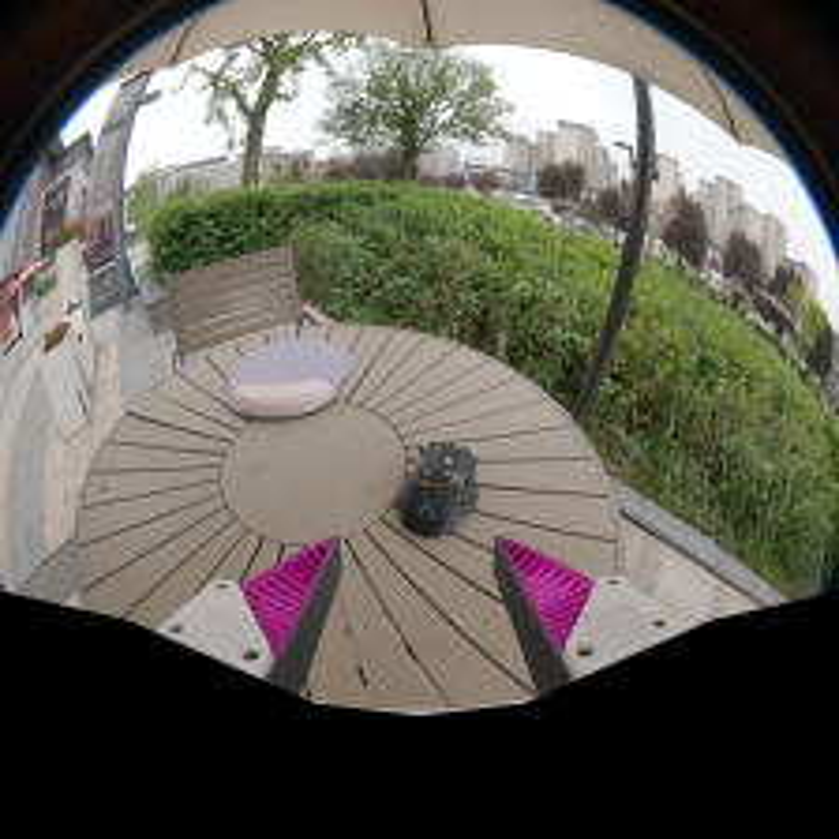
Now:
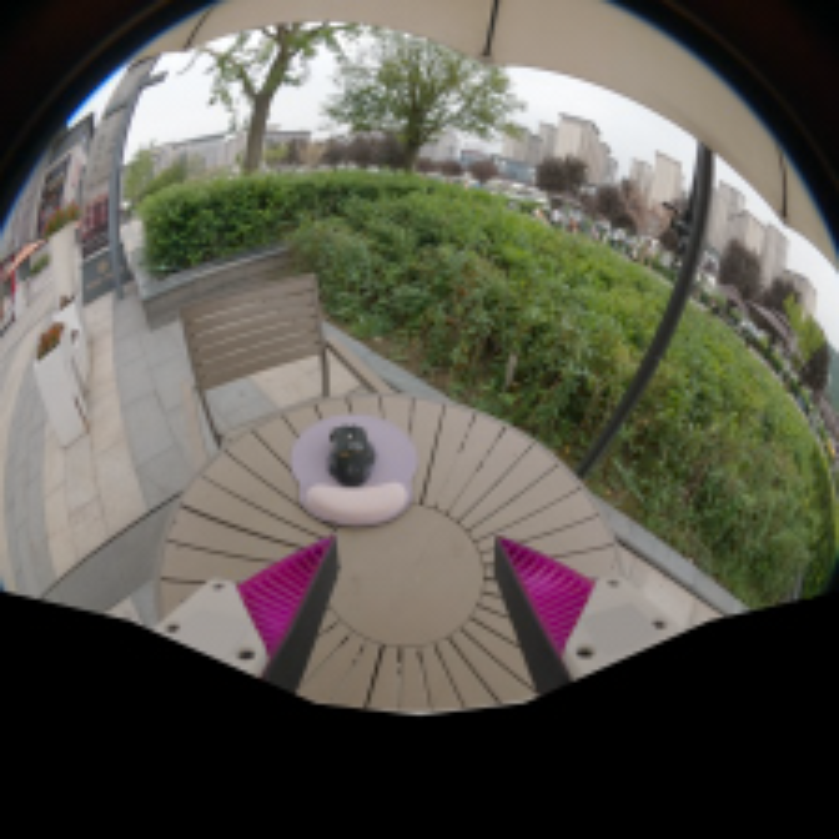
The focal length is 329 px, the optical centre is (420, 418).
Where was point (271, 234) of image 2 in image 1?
[270, 241]
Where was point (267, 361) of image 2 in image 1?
[245, 328]
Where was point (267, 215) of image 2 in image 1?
[265, 223]
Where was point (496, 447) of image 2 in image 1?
[443, 362]
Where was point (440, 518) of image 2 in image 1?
[365, 415]
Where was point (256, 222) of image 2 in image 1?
[254, 231]
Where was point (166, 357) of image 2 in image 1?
[168, 357]
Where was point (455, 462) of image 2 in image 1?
[394, 371]
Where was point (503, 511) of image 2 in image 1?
[443, 412]
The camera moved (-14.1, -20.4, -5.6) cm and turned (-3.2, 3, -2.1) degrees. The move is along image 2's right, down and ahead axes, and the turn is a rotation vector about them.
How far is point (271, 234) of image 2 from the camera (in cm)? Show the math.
In image 1: (270, 241)
Lens distortion: too large to triangulate
Depth by eye: about 277.9 cm
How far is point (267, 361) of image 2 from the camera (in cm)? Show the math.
In image 1: (245, 328)
Lens distortion: too large to triangulate
Depth by eye: about 100.9 cm
